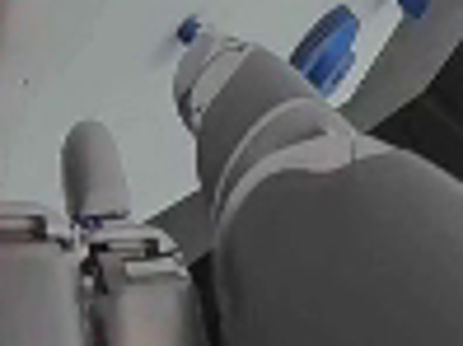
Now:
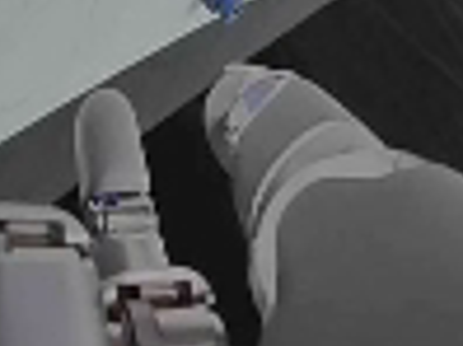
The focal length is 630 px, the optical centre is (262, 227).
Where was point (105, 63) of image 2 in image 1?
[171, 192]
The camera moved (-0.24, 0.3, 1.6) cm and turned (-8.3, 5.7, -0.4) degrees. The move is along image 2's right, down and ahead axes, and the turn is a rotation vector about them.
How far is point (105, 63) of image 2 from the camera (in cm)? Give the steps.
In image 1: (171, 192)
Lens distortion: too large to triangulate
Depth by eye ≈ 30.6 cm
